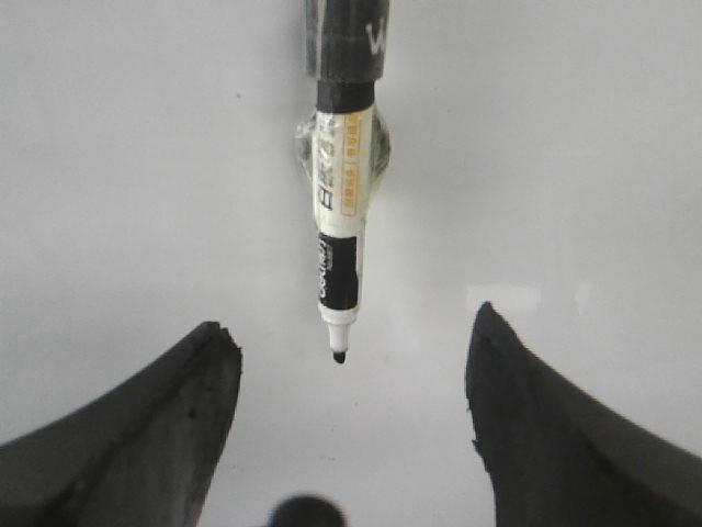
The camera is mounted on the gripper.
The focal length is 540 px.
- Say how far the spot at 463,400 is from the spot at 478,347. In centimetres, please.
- 13.6 cm or so.
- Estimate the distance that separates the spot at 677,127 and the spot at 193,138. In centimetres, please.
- Roughly 15.4 cm in a straight line.
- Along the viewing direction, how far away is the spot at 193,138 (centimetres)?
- About 17.2 cm.
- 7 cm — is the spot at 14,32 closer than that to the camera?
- No
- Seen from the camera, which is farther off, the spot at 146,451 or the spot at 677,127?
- The spot at 677,127, by depth.
